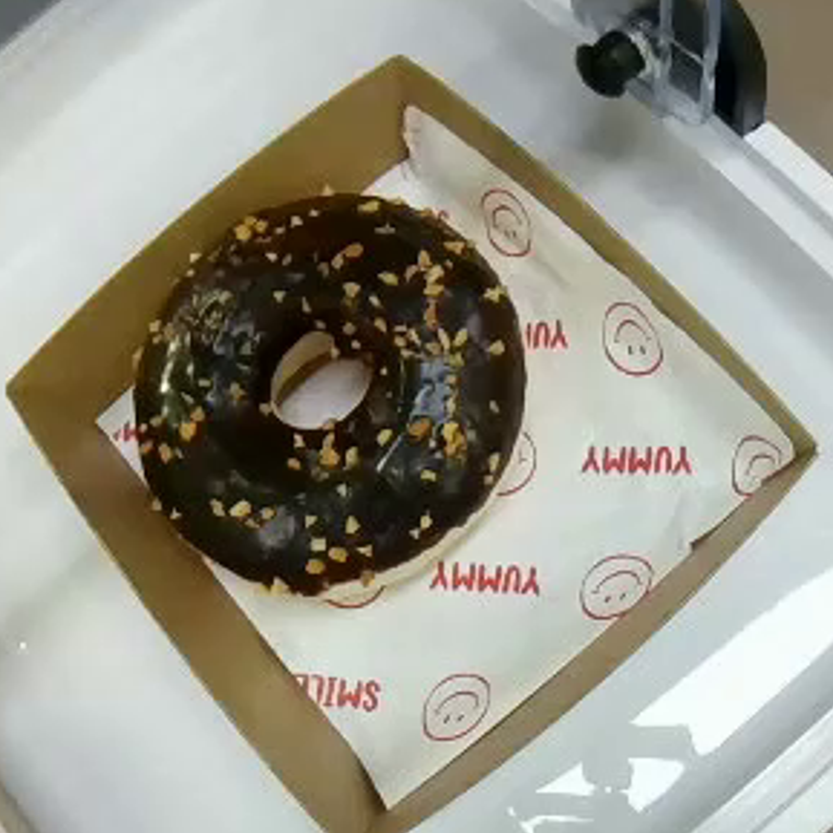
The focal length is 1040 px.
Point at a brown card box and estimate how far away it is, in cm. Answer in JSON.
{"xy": [347, 142], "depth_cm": 24.4}
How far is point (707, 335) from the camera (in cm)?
21.7
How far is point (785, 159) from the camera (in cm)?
22.4
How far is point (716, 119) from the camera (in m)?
0.226
